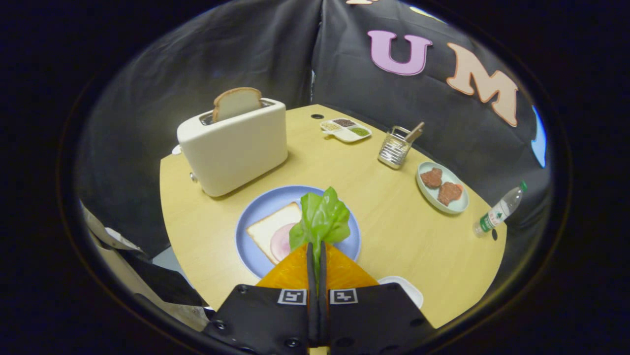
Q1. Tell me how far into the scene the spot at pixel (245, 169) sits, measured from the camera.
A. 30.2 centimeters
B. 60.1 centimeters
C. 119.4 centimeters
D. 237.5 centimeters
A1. A

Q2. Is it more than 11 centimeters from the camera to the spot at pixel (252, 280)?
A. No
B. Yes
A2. B

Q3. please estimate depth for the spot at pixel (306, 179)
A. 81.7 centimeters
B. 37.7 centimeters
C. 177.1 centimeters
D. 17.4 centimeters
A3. B

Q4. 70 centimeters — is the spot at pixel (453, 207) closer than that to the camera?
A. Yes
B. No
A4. A

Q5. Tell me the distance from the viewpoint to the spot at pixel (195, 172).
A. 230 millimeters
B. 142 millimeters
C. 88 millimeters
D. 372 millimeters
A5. A

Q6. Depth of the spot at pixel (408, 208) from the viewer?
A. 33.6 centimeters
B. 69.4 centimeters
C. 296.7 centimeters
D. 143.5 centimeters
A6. A

